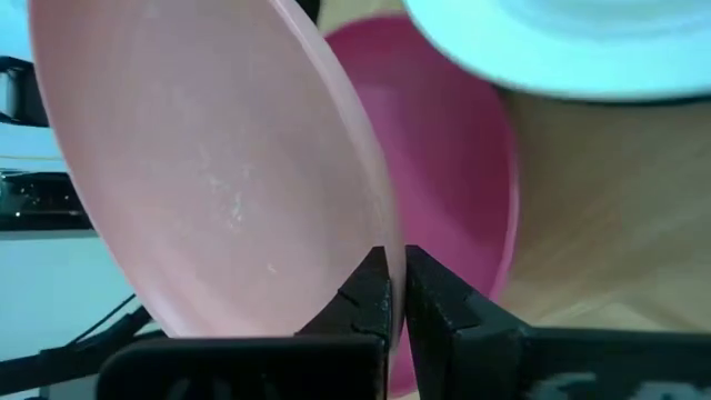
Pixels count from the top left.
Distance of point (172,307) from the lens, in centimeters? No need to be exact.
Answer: From the viewpoint of this photo, point (172,307) is 18cm away.
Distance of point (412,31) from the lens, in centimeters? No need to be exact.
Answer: From the viewpoint of this photo, point (412,31) is 15cm away.
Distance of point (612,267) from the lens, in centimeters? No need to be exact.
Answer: From the viewpoint of this photo, point (612,267) is 12cm away.
